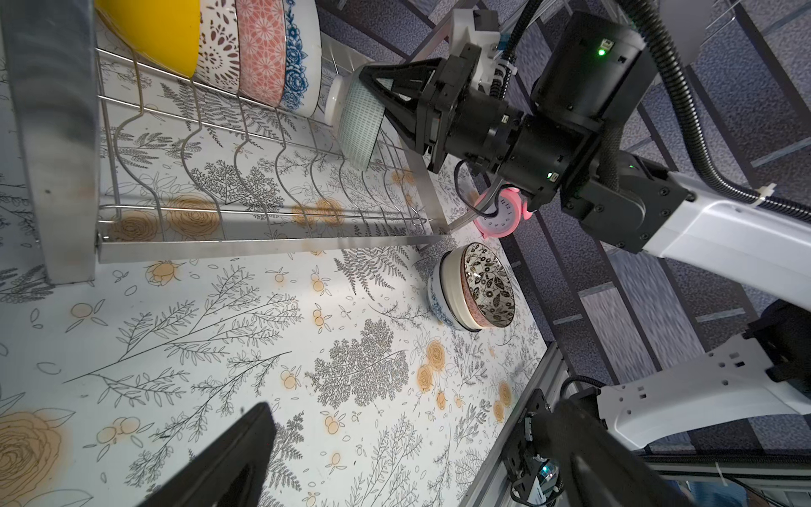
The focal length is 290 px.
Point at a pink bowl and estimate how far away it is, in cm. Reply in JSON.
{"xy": [254, 53], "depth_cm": 24.2}
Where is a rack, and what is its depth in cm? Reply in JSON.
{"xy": [249, 217], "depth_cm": 28.9}
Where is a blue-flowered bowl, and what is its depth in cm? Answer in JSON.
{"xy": [437, 303], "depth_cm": 39.4}
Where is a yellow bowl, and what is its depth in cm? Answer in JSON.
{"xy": [156, 25], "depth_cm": 20.3}
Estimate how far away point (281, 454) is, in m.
0.235
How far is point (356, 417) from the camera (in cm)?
29.3
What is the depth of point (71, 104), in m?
0.102
